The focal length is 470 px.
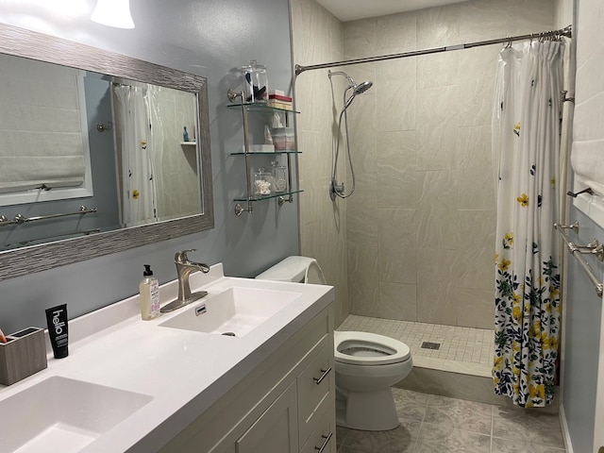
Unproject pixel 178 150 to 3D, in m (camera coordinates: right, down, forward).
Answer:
(-0.48, -0.30, 1.85)

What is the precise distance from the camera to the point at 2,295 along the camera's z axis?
121 centimetres

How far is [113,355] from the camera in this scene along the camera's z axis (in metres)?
1.30

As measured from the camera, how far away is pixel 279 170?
2482 millimetres

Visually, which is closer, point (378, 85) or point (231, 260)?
point (231, 260)

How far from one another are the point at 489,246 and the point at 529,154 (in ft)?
3.70

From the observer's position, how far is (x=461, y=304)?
3.49 metres

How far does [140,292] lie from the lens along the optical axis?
62.6 inches

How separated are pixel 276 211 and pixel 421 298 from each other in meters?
1.60

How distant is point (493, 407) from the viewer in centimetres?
266

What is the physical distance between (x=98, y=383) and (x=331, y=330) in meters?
0.98

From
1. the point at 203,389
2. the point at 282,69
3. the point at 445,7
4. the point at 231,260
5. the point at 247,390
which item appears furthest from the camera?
the point at 445,7

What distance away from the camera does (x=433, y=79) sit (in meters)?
3.32

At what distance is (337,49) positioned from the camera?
3.47 metres

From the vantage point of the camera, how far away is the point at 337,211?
11.6 feet

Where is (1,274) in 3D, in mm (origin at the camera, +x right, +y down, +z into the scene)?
(-762, 121, 1198)

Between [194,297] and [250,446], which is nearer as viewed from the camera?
[250,446]

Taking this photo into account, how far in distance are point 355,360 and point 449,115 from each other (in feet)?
6.20

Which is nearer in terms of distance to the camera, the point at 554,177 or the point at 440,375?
the point at 554,177

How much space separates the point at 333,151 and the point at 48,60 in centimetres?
232

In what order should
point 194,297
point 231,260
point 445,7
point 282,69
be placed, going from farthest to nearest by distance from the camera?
1. point 445,7
2. point 282,69
3. point 231,260
4. point 194,297

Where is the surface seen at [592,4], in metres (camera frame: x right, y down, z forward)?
(0.98, -0.75, 1.60)

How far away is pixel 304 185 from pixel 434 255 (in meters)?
1.23
